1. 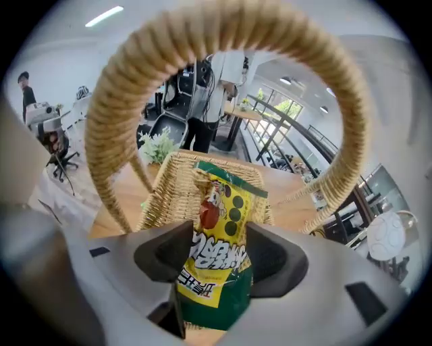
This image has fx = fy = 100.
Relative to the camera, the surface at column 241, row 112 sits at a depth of 142.5 centimetres.
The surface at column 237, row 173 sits 16.5 centimetres from the camera.
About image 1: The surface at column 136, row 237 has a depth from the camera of 4.8 centimetres.
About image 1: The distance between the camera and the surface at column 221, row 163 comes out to 16.0 centimetres.
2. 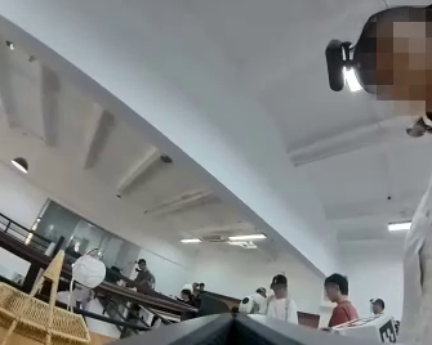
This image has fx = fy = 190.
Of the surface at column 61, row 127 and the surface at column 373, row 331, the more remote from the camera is the surface at column 61, row 127.
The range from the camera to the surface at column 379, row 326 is 12.9 centimetres.
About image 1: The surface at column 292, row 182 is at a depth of 53.1 centimetres.
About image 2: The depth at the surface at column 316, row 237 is 304.5 centimetres.
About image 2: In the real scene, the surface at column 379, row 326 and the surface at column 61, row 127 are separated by 601.7 centimetres, point to point.
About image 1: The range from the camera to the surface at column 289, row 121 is 108.7 centimetres.
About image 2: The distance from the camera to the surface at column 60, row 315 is 27.3 centimetres.
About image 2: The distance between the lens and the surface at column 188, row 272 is 536.1 centimetres.
